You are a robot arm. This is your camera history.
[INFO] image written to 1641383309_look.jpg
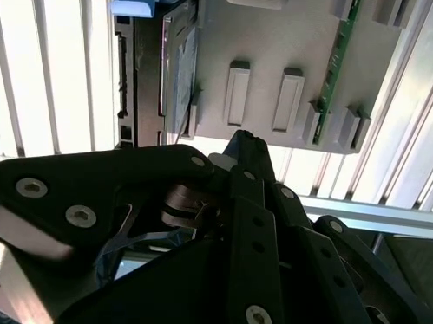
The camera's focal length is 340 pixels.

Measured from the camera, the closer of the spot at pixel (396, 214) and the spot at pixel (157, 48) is the spot at pixel (157, 48).
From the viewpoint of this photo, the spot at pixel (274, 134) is 32.8 centimeters away.
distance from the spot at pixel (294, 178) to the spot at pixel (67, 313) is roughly 32.7 centimeters
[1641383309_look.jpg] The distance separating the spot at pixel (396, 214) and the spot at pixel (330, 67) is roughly 20.1 centimeters.
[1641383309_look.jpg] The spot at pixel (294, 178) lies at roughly 36.7 centimeters from the camera.
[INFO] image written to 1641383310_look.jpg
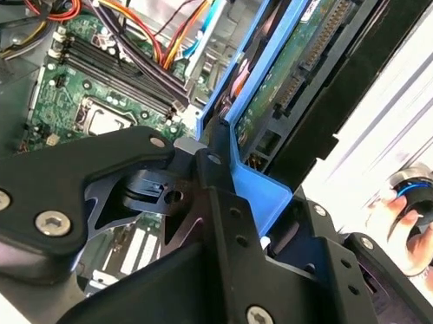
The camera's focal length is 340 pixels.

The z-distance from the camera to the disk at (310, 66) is 11.8 centimeters.
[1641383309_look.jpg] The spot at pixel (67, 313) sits 6.0 centimeters from the camera.
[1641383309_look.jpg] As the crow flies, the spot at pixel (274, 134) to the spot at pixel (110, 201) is 26.0 centimeters.
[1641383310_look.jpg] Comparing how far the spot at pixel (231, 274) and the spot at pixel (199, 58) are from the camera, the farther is the spot at pixel (199, 58).
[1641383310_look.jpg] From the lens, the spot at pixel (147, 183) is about 11.3 centimeters away.
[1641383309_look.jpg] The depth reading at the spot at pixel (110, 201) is 8.4 centimeters.
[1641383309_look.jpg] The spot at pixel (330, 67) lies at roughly 29.1 centimeters from the camera.
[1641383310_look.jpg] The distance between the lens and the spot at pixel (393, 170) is 46.0 centimeters.
